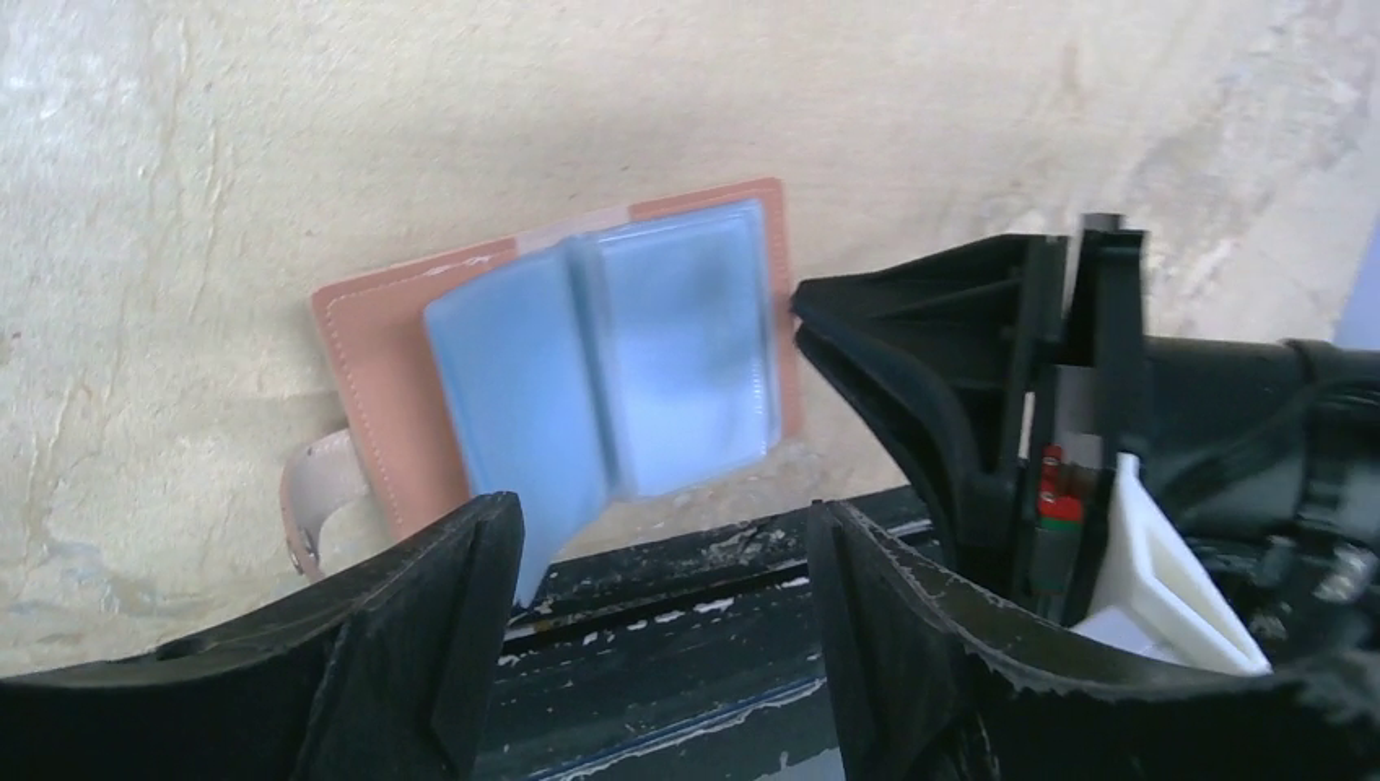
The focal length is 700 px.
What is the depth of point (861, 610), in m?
0.10
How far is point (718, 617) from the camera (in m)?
0.31
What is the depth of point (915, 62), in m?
0.27
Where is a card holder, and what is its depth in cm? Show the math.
Pixel: (606, 342)
Edges: (567, 237), (678, 489)
Size in pixels = sqrt((678 - 567)^2 + (489 - 237)^2) = 275 px
Physical size: about 9.7 cm
Distance from the camera = focal length * physical size / size in pixels = 700 * 9.7 / 275 = 24.7 cm
